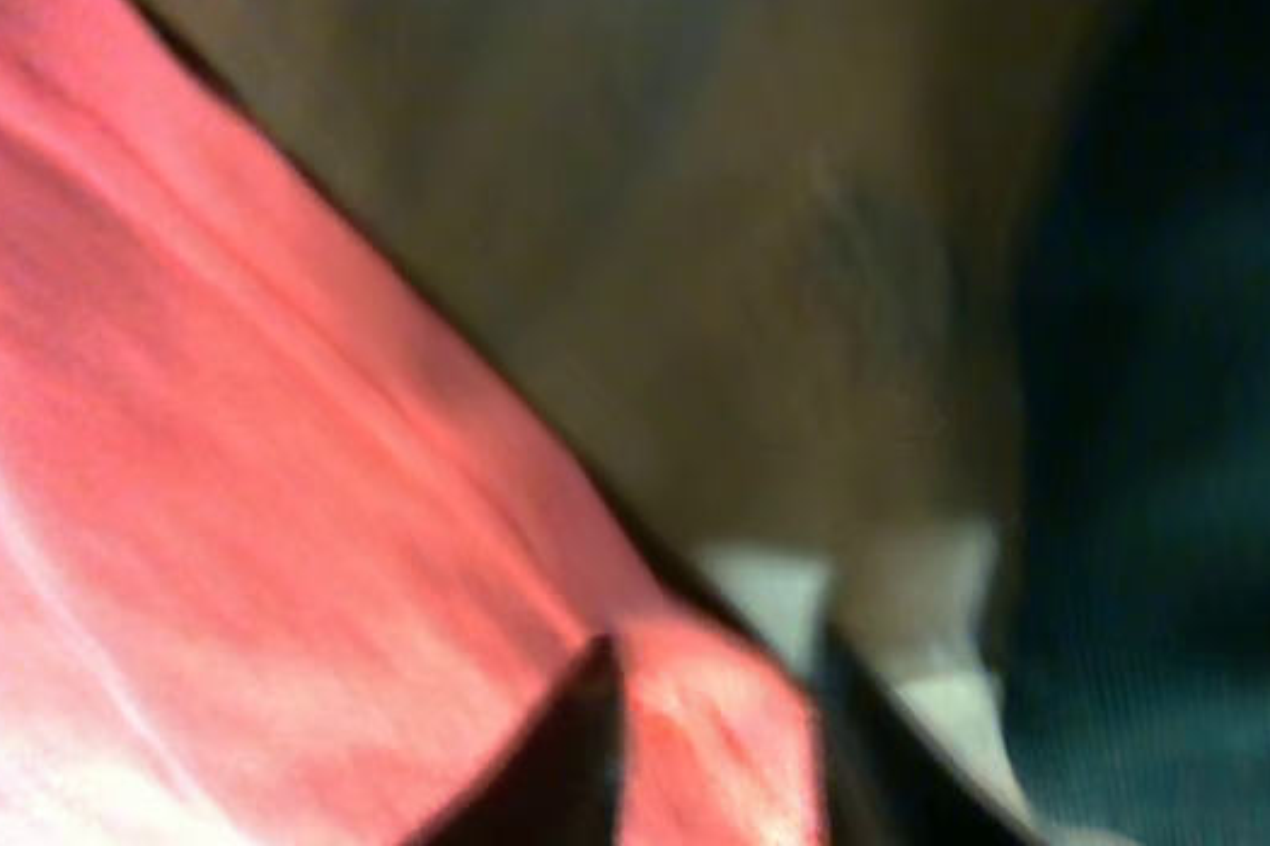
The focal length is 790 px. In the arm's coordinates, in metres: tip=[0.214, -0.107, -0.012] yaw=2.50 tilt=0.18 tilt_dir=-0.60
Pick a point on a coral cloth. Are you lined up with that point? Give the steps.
Coral cloth: pixel (293, 566)
Where the gripper would land: (715, 684)
Error right in the image ~ -0.058 m
Error up in the image ~ 0.006 m
Image right, in the arm's axes = (cos(yaw), sin(yaw)) = (cos(2.50), sin(2.50)) = (-0.801, 0.598)
Image up, in the arm's axes = (-sin(yaw), cos(yaw)) = (-0.598, -0.801)
Move = error right * image right + error up * image up = -0.058 * (-0.801, 0.598) + 0.006 * (-0.598, -0.801) = (0.043, -0.039) m
New position = tip + move = (0.214, -0.107) + (0.043, -0.039) = (0.257, -0.146) m
Distance to move = sqrt(0.043**2 + (-0.039)**2) = 0.058 m
Lined up (within 0.02 m)? 0.058 >= 0.02, so no
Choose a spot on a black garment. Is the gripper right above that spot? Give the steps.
Black garment: pixel (1249, 690)
Where the gripper would land: (715, 684)
Error right in the image ~ 0.055 m
Error up in the image ~ 0.013 m
Image right, in the arm's axes = (cos(yaw), sin(yaw)) = (cos(2.50), sin(2.50)) = (-0.801, 0.598)
Image up, in the arm's axes = (-sin(yaw), cos(yaw)) = (-0.598, -0.801)
Move = error right * image right + error up * image up = 0.055 * (-0.801, 0.598) + 0.013 * (-0.598, -0.801) = (-0.052, 0.022) m
New position = tip + move = (0.214, -0.107) + (-0.052, 0.022) = (0.162, -0.085) m
Distance to move = sqrt((-0.052)**2 + 0.022**2) = 0.056 m
Lined up (within 0.02 m)? 0.056 >= 0.02, so no
